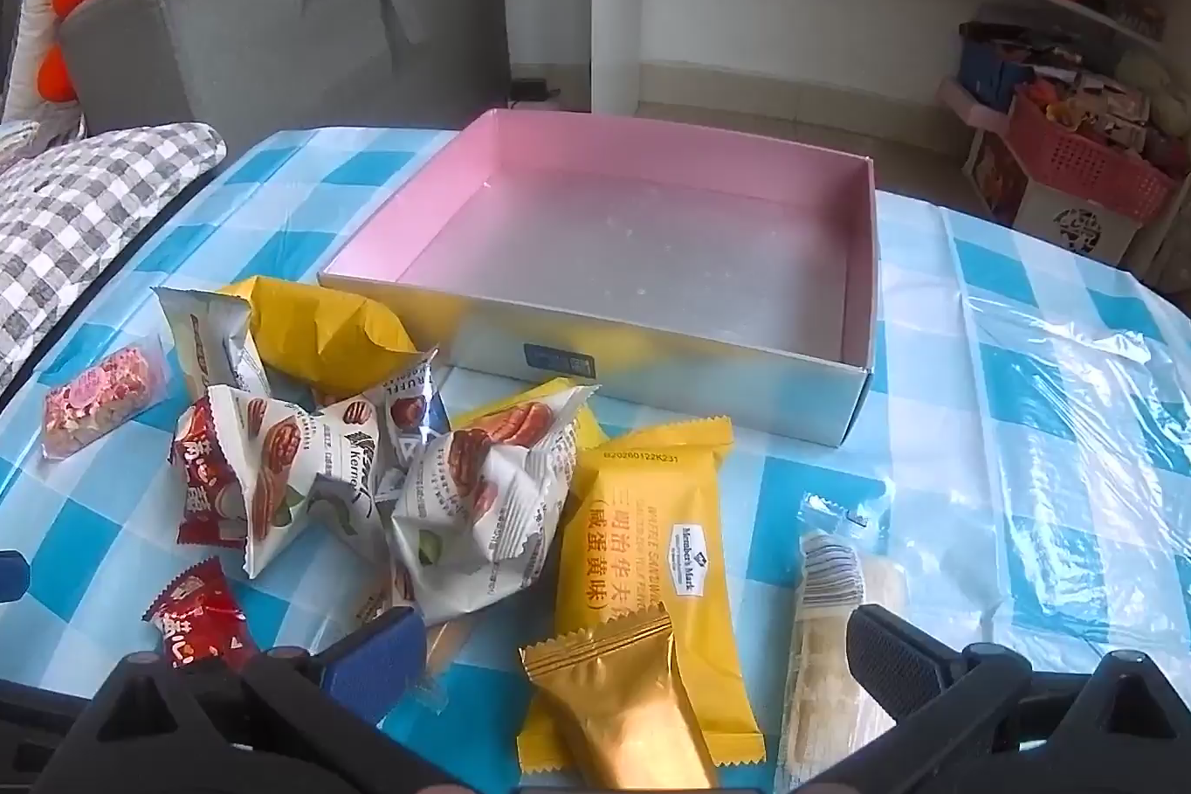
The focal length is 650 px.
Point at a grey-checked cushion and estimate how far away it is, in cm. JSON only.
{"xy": [109, 176], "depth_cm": 34.5}
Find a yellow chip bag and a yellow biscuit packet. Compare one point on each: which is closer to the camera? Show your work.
Yellow chip bag: at (643, 538), depth ≈ 20.3 cm
Yellow biscuit packet: at (337, 341), depth ≈ 24.0 cm
Depths: 20.3 < 24.0
Answer: yellow chip bag
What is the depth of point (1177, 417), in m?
0.299
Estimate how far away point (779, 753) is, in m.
0.193
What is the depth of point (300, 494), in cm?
20.5
